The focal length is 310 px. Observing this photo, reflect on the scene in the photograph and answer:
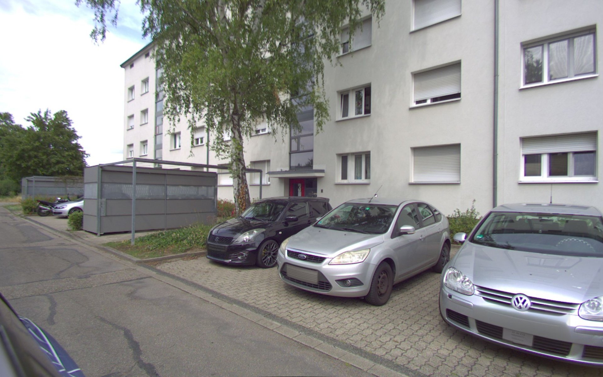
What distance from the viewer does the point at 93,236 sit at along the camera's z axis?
10465 millimetres

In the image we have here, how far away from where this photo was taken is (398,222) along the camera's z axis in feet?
16.4

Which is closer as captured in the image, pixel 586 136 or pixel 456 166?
pixel 586 136

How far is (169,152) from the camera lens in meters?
25.0

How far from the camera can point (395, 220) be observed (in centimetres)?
500

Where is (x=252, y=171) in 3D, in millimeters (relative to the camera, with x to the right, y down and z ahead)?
(-1552, -544, 11113)

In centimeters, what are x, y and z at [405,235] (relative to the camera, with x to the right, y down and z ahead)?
(170, 73, 488)

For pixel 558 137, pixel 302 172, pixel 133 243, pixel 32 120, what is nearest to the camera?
pixel 133 243

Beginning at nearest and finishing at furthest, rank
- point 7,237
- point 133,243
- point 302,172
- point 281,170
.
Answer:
point 133,243 < point 7,237 < point 302,172 < point 281,170

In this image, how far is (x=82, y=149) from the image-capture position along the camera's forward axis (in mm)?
26814

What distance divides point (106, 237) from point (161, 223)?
187 cm

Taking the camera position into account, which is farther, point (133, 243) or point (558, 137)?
point (558, 137)

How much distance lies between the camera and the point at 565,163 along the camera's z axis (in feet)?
29.3

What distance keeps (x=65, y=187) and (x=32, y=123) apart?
7.48 meters

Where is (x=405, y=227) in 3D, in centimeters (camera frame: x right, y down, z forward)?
(170, 61, 488)

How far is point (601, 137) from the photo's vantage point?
8366 mm

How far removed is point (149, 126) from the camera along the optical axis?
2764 centimetres

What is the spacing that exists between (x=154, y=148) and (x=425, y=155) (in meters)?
23.1

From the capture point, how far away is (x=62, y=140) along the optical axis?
83.6 feet

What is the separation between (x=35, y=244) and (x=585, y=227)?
40.4ft

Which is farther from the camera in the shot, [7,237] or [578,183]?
[7,237]

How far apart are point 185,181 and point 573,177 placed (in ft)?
41.7

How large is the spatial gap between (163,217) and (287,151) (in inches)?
267
